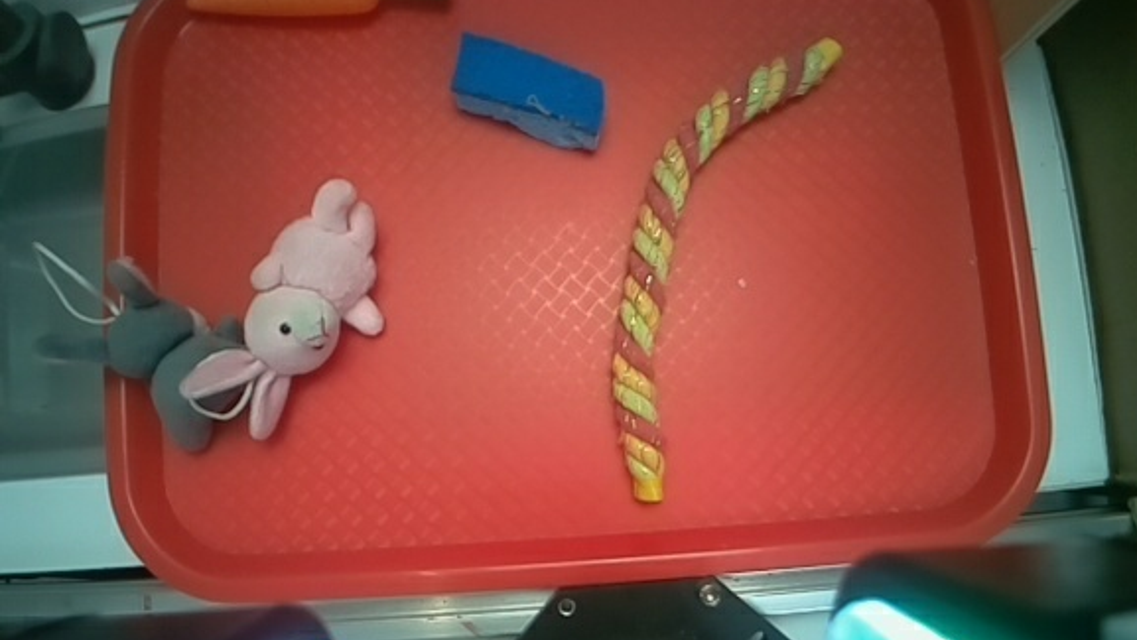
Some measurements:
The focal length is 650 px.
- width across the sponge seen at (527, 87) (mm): 34
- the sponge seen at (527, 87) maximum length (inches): 2.7
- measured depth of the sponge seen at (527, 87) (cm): 27.7
